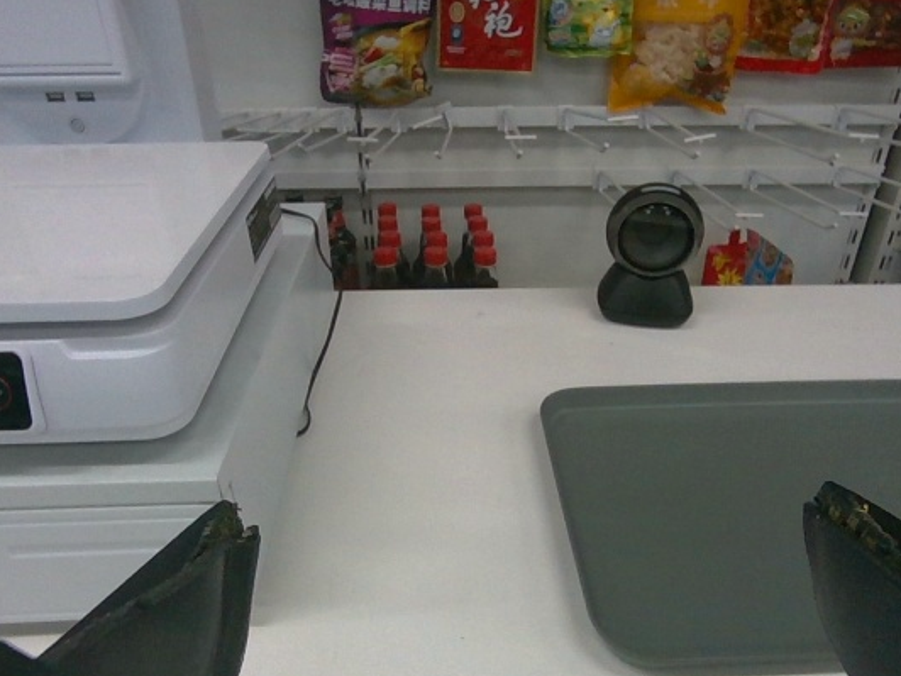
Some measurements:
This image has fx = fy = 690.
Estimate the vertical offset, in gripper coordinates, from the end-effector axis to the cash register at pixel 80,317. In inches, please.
2.3 in down
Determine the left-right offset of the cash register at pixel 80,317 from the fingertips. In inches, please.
6.6 in left
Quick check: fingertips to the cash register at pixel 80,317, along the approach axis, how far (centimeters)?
18.2 cm
